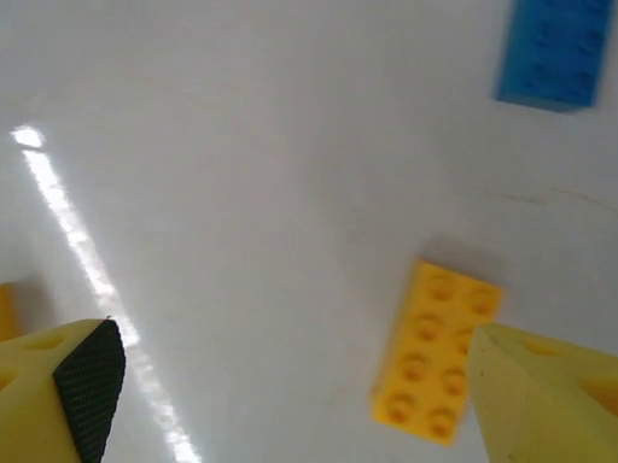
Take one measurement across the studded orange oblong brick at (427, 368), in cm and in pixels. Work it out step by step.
Physical size ≈ 6.3 cm
Edge pixels: (406, 431), (461, 273)
Size in the image = √((461 − 406)² + (431 − 273)²) = 167 px
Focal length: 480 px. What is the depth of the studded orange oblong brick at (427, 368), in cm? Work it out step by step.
Distance from the camera = focal length × physical size / size in the image = 480 × 6.3 / 167 = 18.1 cm
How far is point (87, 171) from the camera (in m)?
0.21
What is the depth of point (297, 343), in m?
0.20
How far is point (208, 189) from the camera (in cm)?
20.4
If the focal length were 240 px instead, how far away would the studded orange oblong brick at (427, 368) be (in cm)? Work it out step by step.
Distance from the camera = focal length × physical size / size in the image = 240 × 6.3 / 167 = 9.1 cm
